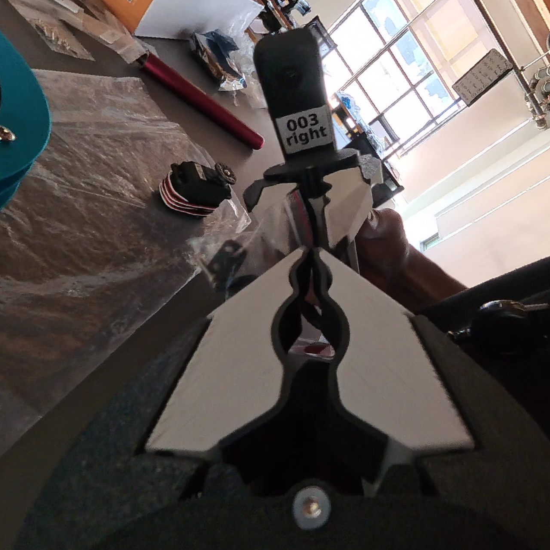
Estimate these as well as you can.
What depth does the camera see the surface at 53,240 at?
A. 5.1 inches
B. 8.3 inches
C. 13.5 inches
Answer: B. 8.3 inches
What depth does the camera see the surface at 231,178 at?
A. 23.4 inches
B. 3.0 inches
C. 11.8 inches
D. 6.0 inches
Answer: C. 11.8 inches
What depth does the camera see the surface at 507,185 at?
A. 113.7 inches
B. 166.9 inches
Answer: B. 166.9 inches
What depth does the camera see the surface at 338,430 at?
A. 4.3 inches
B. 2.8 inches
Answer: B. 2.8 inches
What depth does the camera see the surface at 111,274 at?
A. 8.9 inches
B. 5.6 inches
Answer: A. 8.9 inches
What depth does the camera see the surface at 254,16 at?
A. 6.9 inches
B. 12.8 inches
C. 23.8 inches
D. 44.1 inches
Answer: C. 23.8 inches
